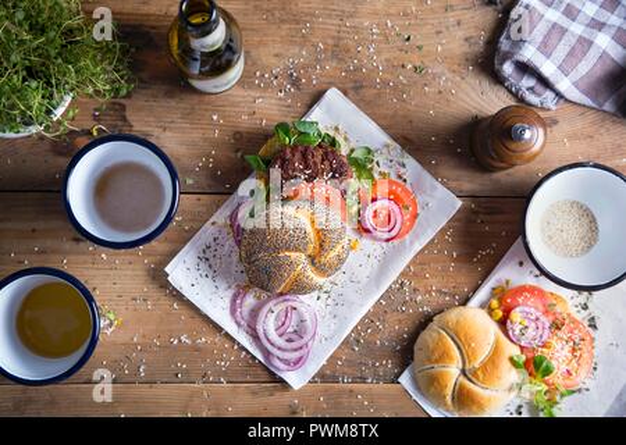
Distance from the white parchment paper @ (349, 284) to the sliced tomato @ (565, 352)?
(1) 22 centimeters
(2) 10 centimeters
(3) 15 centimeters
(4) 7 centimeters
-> (1) 22 centimeters
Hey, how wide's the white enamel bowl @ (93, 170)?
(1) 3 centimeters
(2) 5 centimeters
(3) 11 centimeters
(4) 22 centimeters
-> (3) 11 centimeters
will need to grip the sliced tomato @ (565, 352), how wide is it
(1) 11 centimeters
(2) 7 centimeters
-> (2) 7 centimeters
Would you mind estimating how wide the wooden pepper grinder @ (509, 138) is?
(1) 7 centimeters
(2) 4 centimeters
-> (1) 7 centimeters
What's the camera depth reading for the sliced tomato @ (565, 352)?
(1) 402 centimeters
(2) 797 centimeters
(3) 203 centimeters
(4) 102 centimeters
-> (4) 102 centimeters
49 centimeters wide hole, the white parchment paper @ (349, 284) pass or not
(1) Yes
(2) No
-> (1) Yes
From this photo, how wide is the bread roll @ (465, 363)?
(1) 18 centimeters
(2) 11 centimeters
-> (2) 11 centimeters
